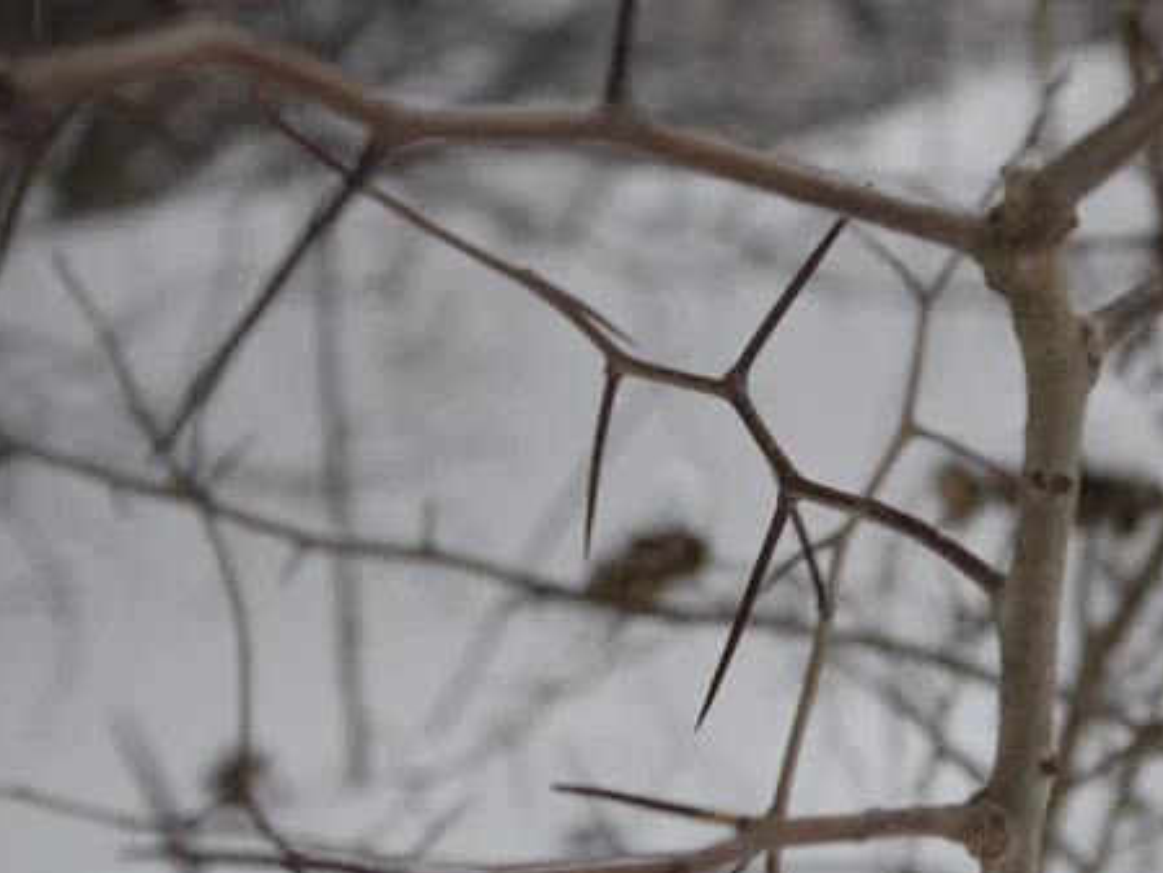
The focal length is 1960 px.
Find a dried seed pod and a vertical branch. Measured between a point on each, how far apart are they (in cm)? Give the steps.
Dried seed pod: pixel (648, 568), depth ≈ 46.7 cm
Vertical branch: pixel (340, 516), depth ≈ 85.9 cm
Difference in the image plane ≈ 14.3 cm
Depth difference = 85.9 − 46.7 = 39.2 cm
Distance = √(difference in the image plane² + depth difference²) = √(14.3² + 39.2²) = 41.7 cm
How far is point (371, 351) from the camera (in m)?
1.095
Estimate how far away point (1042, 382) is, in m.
0.256
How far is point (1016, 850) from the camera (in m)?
0.255
